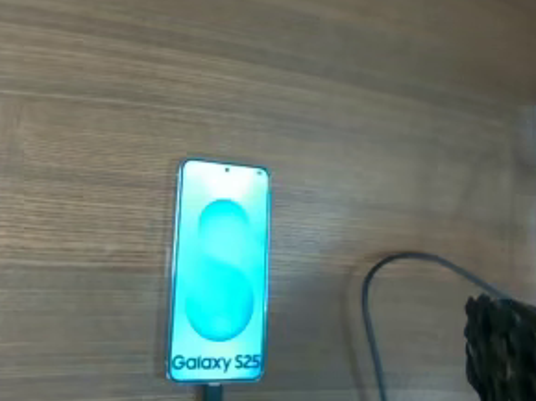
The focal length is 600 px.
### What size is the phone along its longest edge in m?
Roughly 0.144 m.

